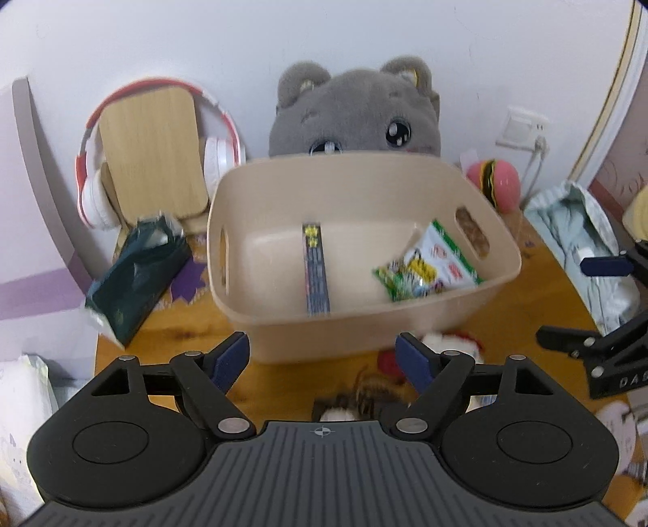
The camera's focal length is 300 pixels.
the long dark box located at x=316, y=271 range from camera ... 34.4 centimetres
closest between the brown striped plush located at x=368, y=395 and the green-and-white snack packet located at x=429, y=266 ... the brown striped plush
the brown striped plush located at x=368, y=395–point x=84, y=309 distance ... 31.1 centimetres
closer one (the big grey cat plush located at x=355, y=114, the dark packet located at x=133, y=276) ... the dark packet
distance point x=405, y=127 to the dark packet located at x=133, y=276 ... 39.1 centimetres
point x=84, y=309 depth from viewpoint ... 24.9 centimetres
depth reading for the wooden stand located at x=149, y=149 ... 31.9 centimetres
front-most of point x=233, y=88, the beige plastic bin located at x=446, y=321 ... the beige plastic bin located at x=446, y=321
